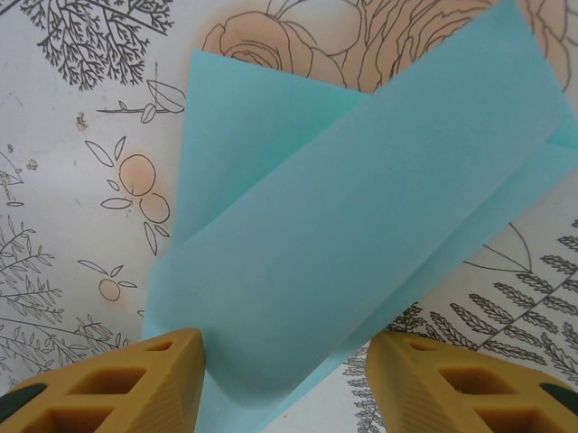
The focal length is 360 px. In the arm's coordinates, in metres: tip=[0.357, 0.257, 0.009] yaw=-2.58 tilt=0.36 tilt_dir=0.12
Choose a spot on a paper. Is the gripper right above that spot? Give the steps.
Paper: at (282, 238)
Spot straight below the gripper: (292, 345)
Gap right in the image ≈ -0.001 m
Gap up in the image ≈ 0.030 m
Image right, in the arm's axes = (cos(yaw), sin(yaw)) = (cos(-2.58), sin(-2.58)) = (-0.846, -0.533)
Image up, in the arm's axes = (-sin(yaw), cos(yaw)) = (0.533, -0.846)
Move = gap right * image right + gap up * image up = -0.001 * (-0.846, -0.533) + 0.030 * (0.533, -0.846) = (0.017, -0.025) m
New position = tip + move = (0.357, 0.257) + (0.017, -0.025) = (0.374, 0.232) m
Length of the move = sqrt(0.017^2 + (-0.025)^2) = 0.030 m
Lined up (within 0.02 m)? 0.030 >= 0.02, so no
